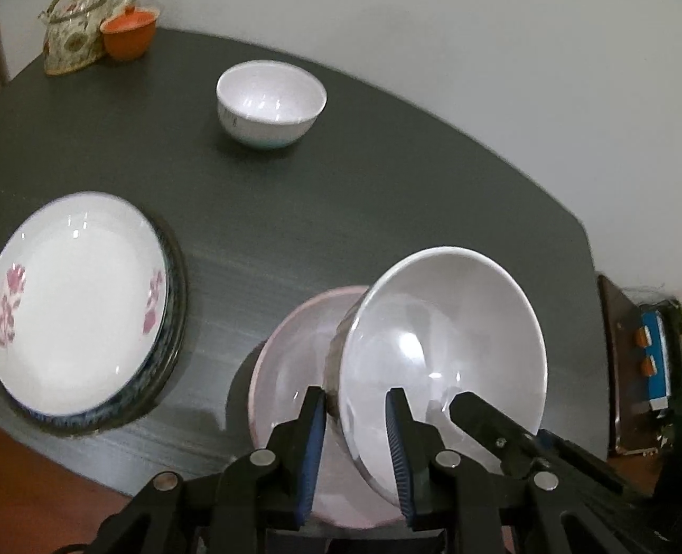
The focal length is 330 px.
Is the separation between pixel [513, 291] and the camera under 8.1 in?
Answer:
Yes
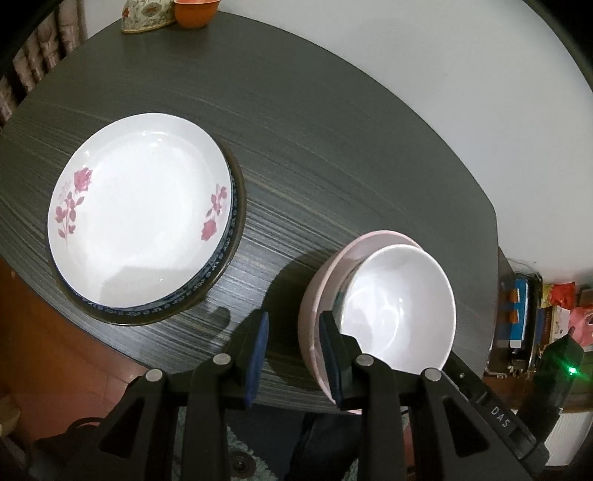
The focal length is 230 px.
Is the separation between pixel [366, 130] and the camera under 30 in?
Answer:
Yes
